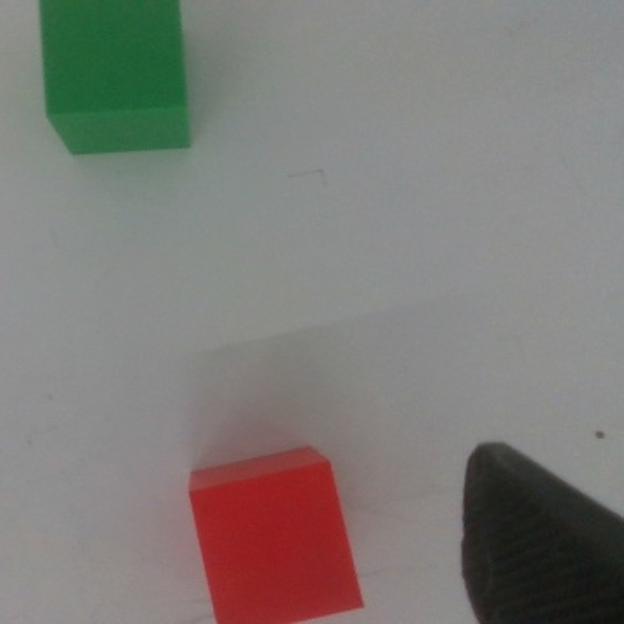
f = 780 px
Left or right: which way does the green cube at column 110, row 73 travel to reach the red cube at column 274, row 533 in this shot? right
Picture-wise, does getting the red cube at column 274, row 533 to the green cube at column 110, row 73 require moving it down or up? up
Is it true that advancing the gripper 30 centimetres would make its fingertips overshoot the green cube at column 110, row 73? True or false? true
